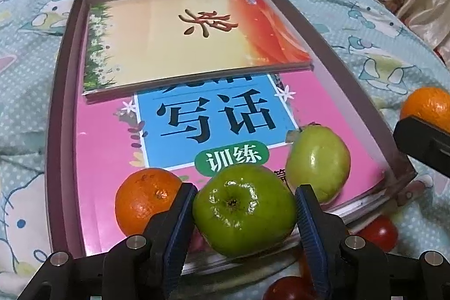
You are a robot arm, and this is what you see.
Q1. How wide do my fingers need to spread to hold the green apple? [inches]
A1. 1.5

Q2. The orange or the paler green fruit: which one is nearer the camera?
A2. orange

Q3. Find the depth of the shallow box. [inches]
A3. 5.7

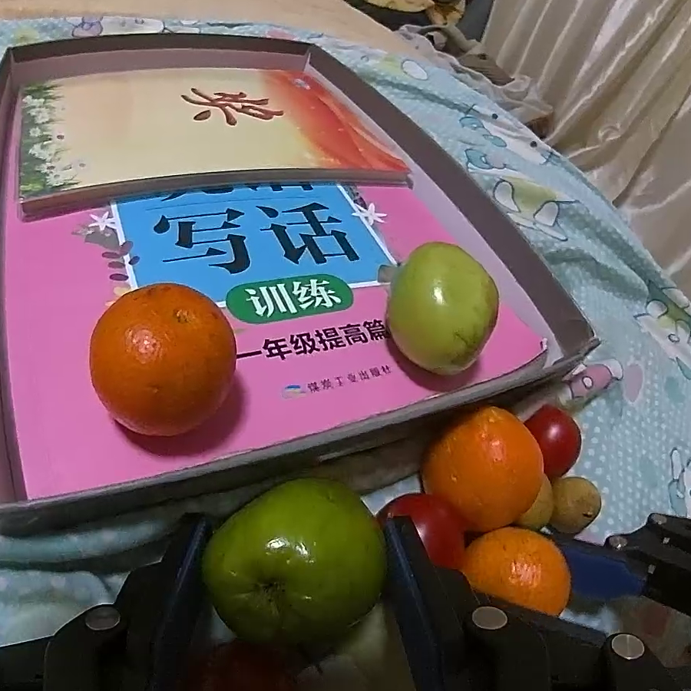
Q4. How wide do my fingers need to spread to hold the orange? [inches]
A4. 1.5

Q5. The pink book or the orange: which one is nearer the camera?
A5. orange

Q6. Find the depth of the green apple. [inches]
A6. 3.8

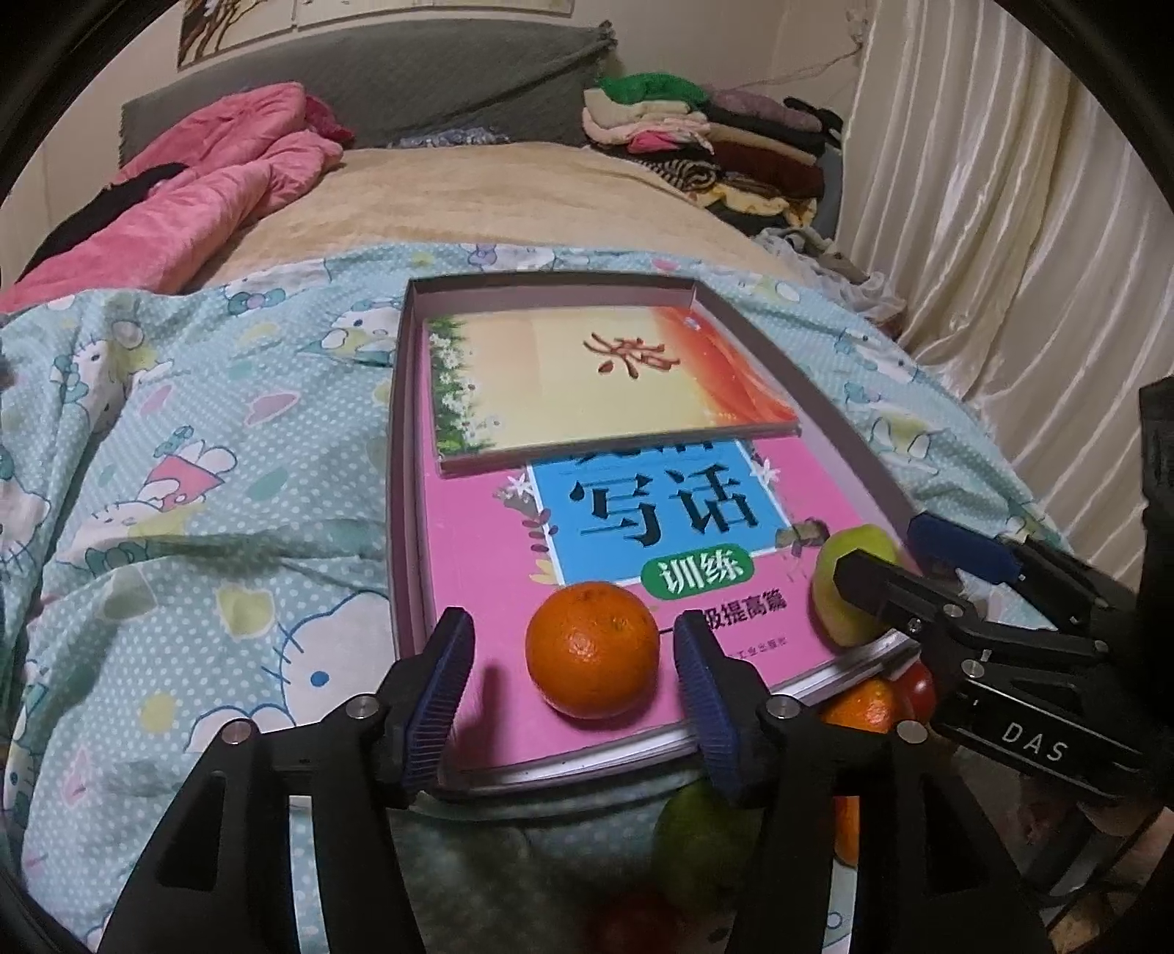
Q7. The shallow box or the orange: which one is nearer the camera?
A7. orange

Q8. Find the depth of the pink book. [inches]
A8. 6.4

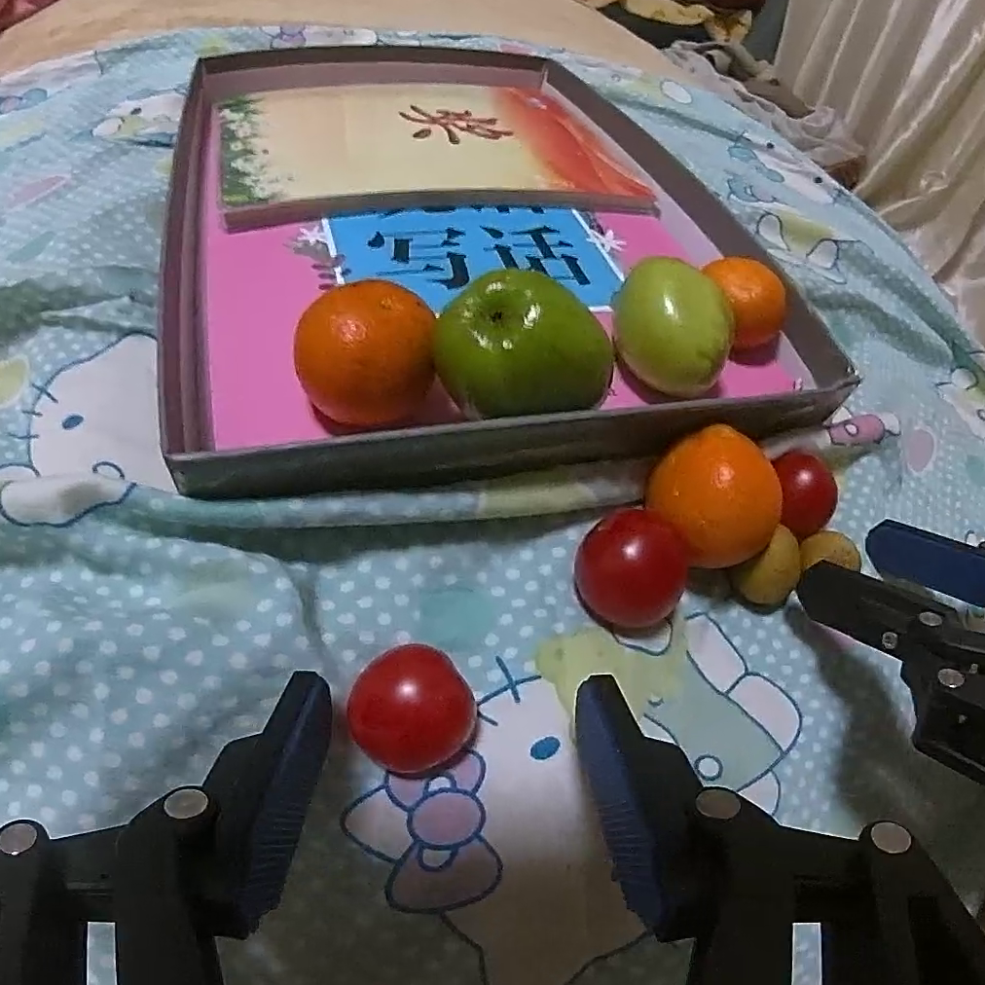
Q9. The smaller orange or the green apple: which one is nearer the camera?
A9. green apple

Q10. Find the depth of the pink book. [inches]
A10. 6.8

